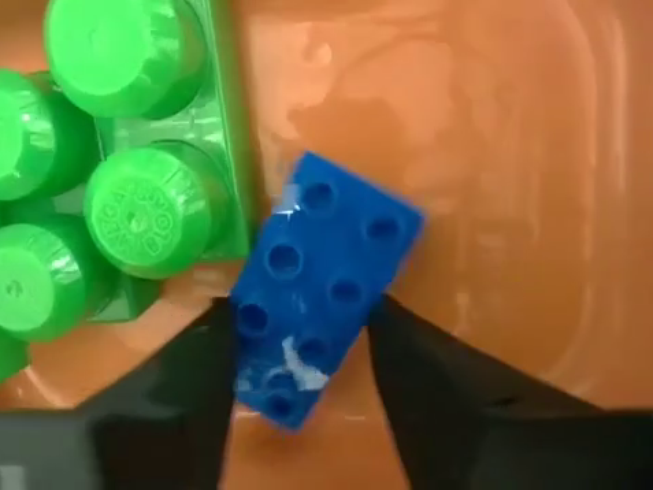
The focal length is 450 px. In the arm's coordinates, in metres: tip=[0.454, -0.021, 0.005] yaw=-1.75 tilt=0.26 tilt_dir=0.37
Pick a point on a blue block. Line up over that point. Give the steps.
Blue block: at (318, 293)
Going straight down, the gripper lands at: (305, 325)
Offset right in the image: about 0.003 m
Offset up in the image: about 0.011 m
Image right, in the arm's axes = (cos(yaw), sin(yaw)) = (cos(-1.75), sin(-1.75)) = (-0.178, -0.984)
Image up, in the arm's axes = (-sin(yaw), cos(yaw)) = (0.984, -0.178)
Move = offset right * image right + offset up * image up = 0.003 * (-0.178, -0.984) + 0.011 * (0.984, -0.178) = (0.010, -0.005) m
Goal = tip + move = (0.454, -0.021) + (0.010, -0.005) = (0.464, -0.026) m
Distance to move = sqrt(0.010^2 + (-0.005)^2) = 0.011 m
Lined up to begin with (within 0.02 m)? 0.011 < 0.02, so yes
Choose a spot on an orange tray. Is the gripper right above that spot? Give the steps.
Orange tray: at (479, 160)
Going straight down, the gripper lands at: (305, 325)
Offset right in the image: about 0.039 m
Offset up in the image: about 0.040 m
Image right, in the arm's axes = (cos(yaw), sin(yaw)) = (cos(-1.75), sin(-1.75)) = (-0.178, -0.984)
Image up, in the arm's axes = (-sin(yaw), cos(yaw)) = (0.984, -0.178)
Move = offset right * image right + offset up * image up = 0.039 * (-0.178, -0.984) + 0.040 * (0.984, -0.178) = (0.032, -0.045) m
Goal = tip + move = (0.454, -0.021) + (0.032, -0.045) = (0.486, -0.066) m
Distance to move = sqrt(0.032^2 + (-0.045)^2) = 0.055 m
Lined up (within 0.02 m)? 0.055 >= 0.02, so no
